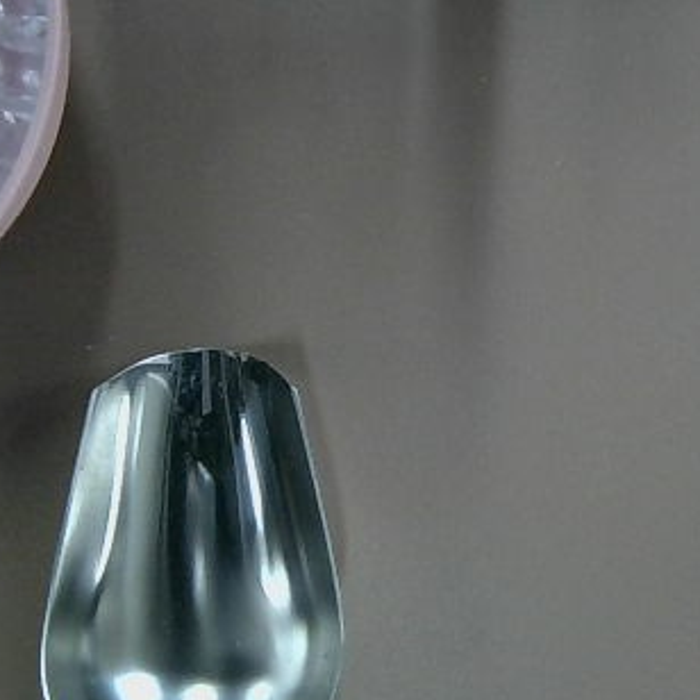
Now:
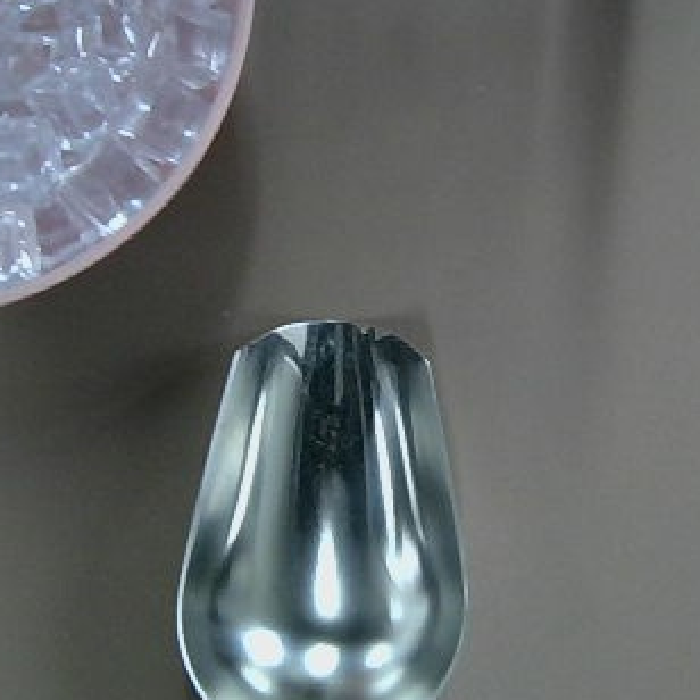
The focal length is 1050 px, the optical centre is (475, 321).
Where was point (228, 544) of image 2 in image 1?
[93, 587]
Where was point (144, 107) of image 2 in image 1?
out of view
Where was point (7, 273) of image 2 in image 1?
out of view
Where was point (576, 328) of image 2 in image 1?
[457, 342]
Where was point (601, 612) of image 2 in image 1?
[497, 632]
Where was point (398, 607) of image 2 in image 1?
[278, 641]
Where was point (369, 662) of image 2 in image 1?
out of view
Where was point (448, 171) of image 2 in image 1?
[317, 186]
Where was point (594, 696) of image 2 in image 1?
out of view
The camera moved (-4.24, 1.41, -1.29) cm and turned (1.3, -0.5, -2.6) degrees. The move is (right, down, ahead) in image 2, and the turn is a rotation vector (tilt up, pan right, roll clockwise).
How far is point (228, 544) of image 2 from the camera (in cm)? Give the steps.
Same point in image 1: (93, 587)
Lens distortion: small
Without the rotation = (93, 587) rotated by (-1.3, 0.5, 2.6) degrees = (89, 594)
Disparity in x = 89 − 228 = -139 px
Pixels from centre = 89 − 475 = -386 px
Depth = (focal length × move right − pixels from centre × move ahead) ÷ disparity = (1050 × (-4.24) − (-386) × (-1.29)) ÷ (-139) = (-4452 − 497.94) ÷ (-139) = -4949.94 ÷ (-139) = 35.6 cm
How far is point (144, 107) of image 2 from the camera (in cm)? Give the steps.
Same point in image 1: out of view, so can't triangulate
Depth by eye ≈ 32.2 cm
